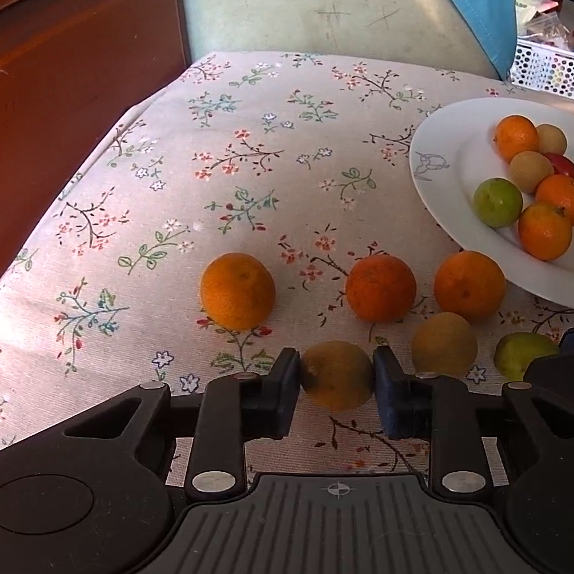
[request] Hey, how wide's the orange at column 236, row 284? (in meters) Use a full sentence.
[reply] The estimated width of the orange at column 236, row 284 is 0.035 meters.
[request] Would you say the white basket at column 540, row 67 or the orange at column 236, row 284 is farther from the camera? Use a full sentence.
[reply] Comparing the white basket at column 540, row 67 with the orange at column 236, row 284, the object at greater depth is the white basket.
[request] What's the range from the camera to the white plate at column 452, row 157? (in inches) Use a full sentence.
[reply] The white plate at column 452, row 157 lies at roughly 10.4 inches from the camera.
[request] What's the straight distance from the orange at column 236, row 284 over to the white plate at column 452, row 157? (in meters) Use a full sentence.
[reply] The segment joining the orange at column 236, row 284 and the white plate at column 452, row 157 has a length of 0.164 meters.
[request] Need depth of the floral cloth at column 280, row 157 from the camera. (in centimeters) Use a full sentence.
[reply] From the viewpoint of this photo, the floral cloth at column 280, row 157 is 27.9 centimeters away.
